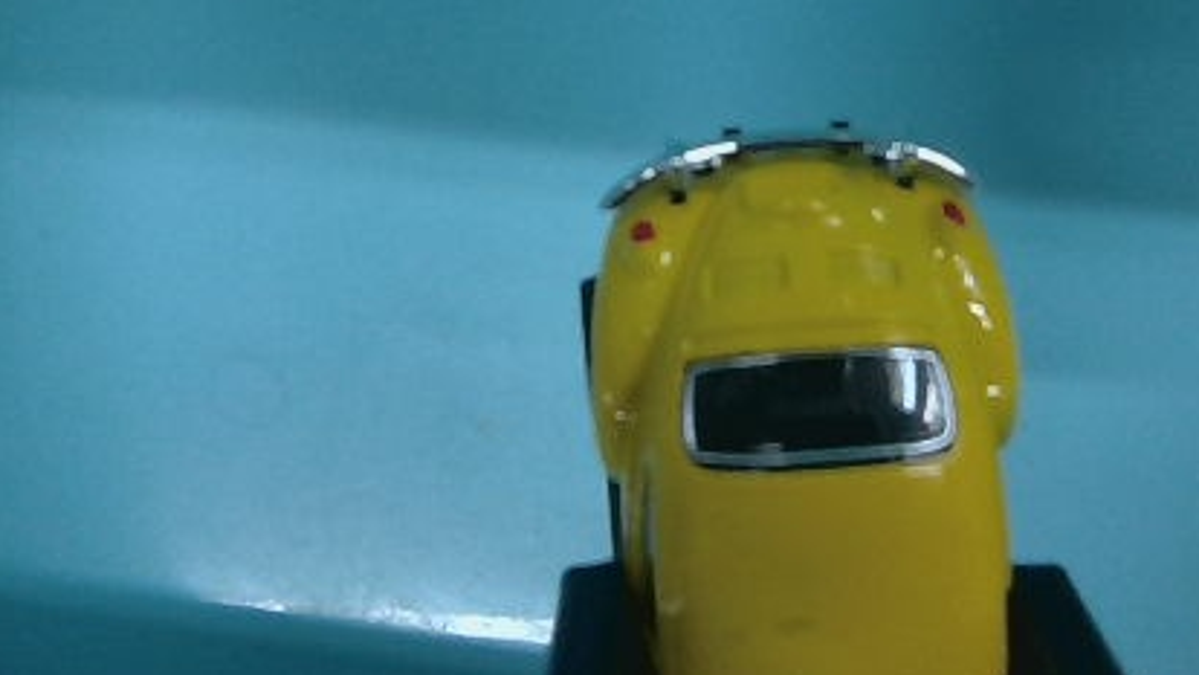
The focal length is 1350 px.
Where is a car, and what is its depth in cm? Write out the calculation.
Pixel: (803, 340)
Endpoints: (613, 492), (1004, 490)
Size in pixels = √((1004 - 613)² + (492 - 490)²) = 391 px
True size ≈ 4.1 cm
Depth = focal length × true size / size in pixels = 1350 × 4.1 / 391 = 14.2 cm
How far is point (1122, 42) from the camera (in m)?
0.216
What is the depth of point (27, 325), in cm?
24.9
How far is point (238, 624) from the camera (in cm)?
25.9
